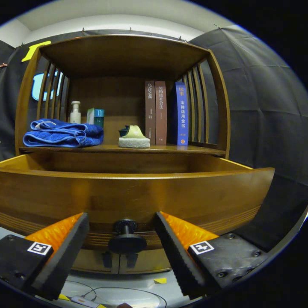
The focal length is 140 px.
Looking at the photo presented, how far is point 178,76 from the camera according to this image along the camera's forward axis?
0.57 meters

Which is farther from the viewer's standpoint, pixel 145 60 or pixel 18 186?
pixel 145 60

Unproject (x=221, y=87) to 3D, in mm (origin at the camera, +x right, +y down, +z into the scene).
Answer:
(205, -211, 319)

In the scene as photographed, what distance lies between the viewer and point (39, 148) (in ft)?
0.78

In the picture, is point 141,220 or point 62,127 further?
point 62,127

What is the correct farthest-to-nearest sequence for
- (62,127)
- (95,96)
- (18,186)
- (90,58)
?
(95,96) → (90,58) → (62,127) → (18,186)

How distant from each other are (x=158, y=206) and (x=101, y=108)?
1.906 feet

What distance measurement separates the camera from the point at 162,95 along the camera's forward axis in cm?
47.0

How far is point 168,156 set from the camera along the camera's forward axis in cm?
44.1

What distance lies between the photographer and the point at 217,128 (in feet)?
3.10

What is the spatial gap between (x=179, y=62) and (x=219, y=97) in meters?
0.25

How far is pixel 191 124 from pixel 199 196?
1.380 feet

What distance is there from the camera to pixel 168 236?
9.6 cm

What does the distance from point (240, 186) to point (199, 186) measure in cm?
8.1

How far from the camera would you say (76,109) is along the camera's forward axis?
0.45m

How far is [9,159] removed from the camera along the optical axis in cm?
17.2

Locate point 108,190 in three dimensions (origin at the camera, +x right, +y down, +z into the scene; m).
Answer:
(-0.045, 0.042, 0.133)

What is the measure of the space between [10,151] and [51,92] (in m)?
0.89

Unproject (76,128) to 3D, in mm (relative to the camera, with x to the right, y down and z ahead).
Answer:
(-180, -73, 288)

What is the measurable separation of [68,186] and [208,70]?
1322 mm

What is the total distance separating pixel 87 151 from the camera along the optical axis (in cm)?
26.5

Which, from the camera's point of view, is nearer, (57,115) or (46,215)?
(46,215)

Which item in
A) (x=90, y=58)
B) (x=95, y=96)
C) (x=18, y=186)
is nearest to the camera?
(x=18, y=186)
